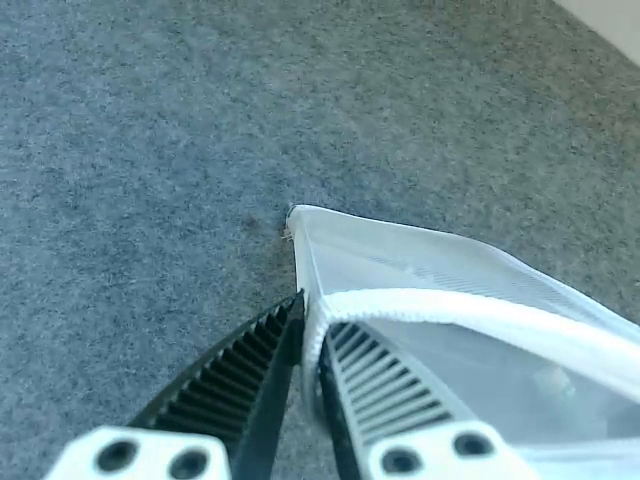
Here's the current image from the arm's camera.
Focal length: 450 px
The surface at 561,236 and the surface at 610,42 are 219 mm apart.
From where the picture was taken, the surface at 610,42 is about 417 mm away.
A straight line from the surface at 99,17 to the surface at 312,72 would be 168 mm long.
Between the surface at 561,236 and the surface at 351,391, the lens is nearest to the surface at 351,391.
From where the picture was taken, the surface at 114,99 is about 323 mm away.
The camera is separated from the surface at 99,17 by 348 mm.
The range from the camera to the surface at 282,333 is 121 mm.
